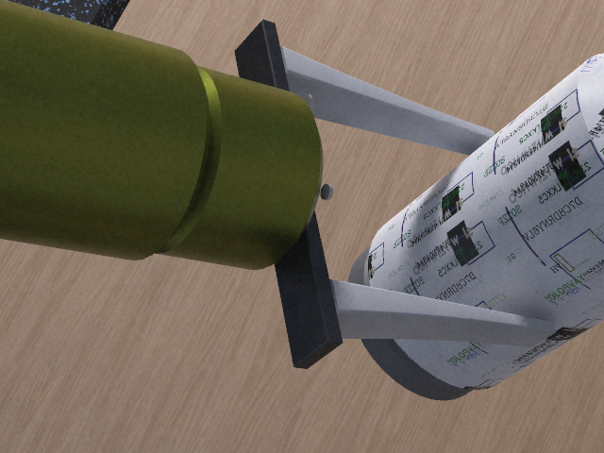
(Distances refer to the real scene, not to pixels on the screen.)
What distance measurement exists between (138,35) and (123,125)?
1.42 meters

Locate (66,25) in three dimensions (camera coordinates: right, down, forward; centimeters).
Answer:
(-6.3, -5.4, 31.9)

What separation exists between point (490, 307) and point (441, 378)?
0.150 ft

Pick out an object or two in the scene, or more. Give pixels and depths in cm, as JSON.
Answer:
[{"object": "jar", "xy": [502, 242], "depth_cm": 41.0}]

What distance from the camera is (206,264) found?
155.8 centimetres

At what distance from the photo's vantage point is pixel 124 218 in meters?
0.33

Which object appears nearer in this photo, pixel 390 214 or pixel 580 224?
pixel 580 224

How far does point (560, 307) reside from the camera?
16.33 inches

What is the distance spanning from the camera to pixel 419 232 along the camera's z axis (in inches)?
17.42

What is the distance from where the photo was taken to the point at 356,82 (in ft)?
1.38

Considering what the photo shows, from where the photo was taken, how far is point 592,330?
1479mm

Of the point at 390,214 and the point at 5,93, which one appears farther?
the point at 390,214

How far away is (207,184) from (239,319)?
119.8 cm

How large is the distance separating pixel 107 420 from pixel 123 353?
0.09m

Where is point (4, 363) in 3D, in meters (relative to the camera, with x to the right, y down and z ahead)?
(-0.385, 0.177, 1.531)

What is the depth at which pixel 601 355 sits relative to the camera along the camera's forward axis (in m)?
1.47

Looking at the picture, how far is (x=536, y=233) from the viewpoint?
40.1 cm

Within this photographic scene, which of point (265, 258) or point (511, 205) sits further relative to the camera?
point (511, 205)
